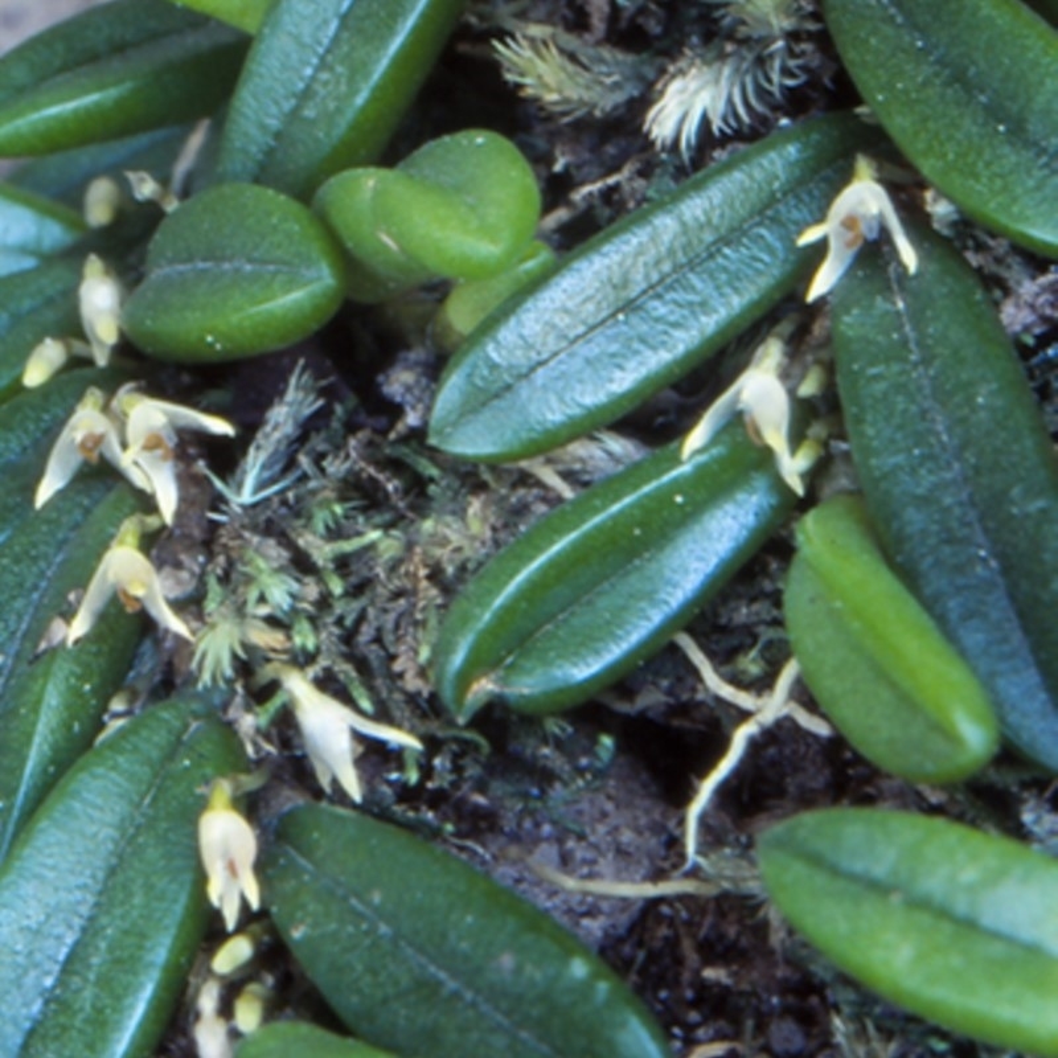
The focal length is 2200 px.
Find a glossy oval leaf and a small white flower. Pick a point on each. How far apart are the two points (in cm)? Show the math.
Glossy oval leaf: pixel (644, 298), depth ≈ 11.3 cm
Small white flower: pixel (757, 413), depth ≈ 11.0 cm
Offset in the image plane ≈ 0.8 cm
Depth offset = 11.3 - 11.0 = 0.3 cm
Distance = √(offset in the image plane² + depth offset²) = √(0.8² + 0.3²) = 0.9 cm
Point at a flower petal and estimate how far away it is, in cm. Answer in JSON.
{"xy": [713, 419], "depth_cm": 11.1}
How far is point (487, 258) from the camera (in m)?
0.11
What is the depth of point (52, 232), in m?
0.14
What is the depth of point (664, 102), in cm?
11.9
